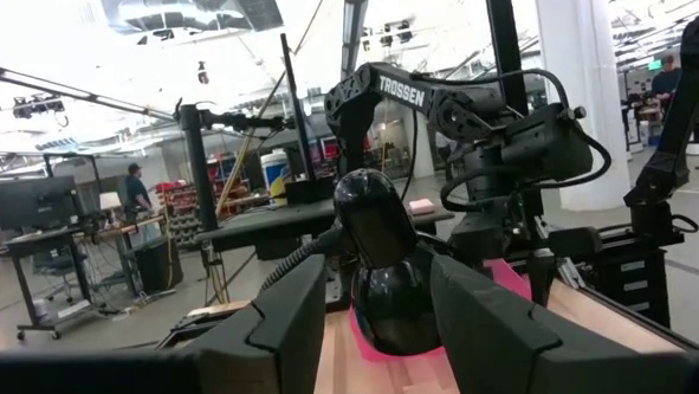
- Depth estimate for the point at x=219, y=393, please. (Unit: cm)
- 3.6 centimetres.
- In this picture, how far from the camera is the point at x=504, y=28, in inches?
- 27.2 inches.
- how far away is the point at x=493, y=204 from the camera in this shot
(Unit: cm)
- 39.4 centimetres.
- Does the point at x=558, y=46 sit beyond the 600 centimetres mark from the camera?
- No.
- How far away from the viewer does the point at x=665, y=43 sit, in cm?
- 430.1 centimetres.
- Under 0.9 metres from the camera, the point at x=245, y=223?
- No.
